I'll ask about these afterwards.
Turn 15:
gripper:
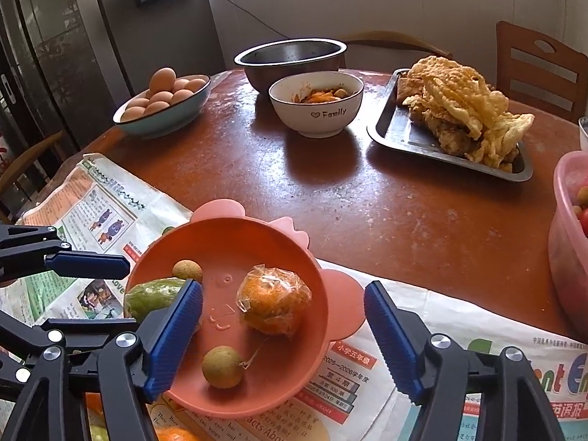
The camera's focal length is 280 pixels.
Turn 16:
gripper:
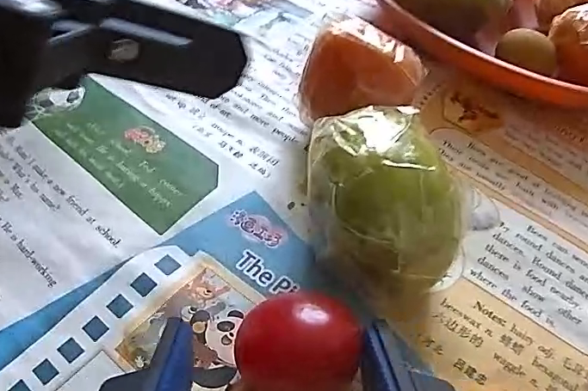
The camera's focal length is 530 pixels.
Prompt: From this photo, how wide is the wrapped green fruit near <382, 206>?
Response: Just about 4.2 cm.

